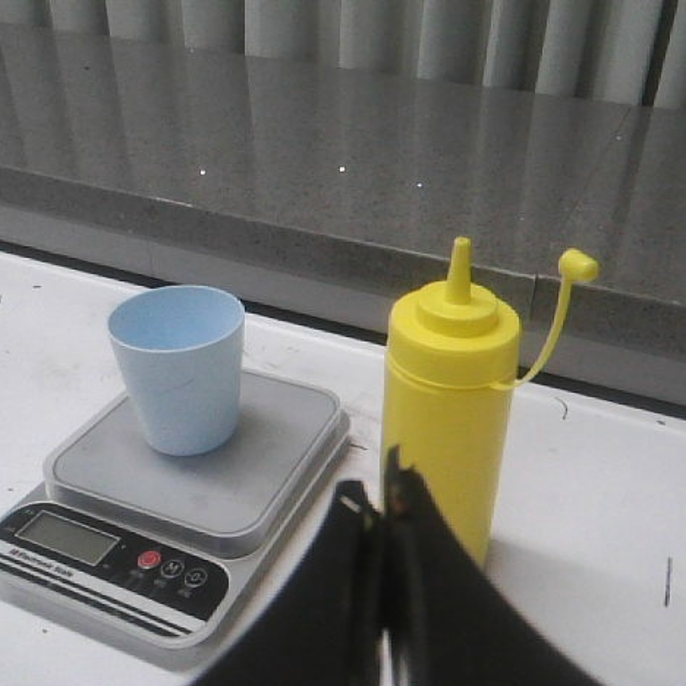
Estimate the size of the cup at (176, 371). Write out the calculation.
Physical size: about 10.1 cm
Opposite edges: (176, 286), (176, 455)
Size in the image = 455 - 286 = 169 px
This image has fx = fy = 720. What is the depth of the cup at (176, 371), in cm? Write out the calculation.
Distance from the camera = focal length * physical size / size in the image = 720 * 10.1 / 169 = 43.0 cm
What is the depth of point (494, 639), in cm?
7.0
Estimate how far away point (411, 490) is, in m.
0.107
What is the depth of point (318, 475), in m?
0.447
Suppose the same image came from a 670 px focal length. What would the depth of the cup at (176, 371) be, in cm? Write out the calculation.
Distance from the camera = focal length * physical size / size in the image = 670 * 10.1 / 169 = 40.0 cm
